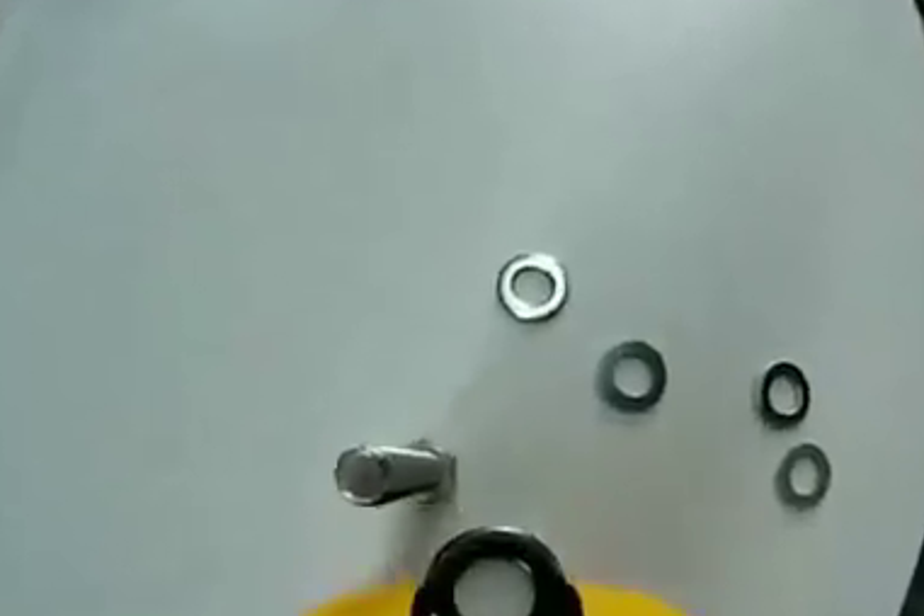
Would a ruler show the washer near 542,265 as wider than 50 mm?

no

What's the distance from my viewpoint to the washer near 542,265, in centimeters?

14.3 cm

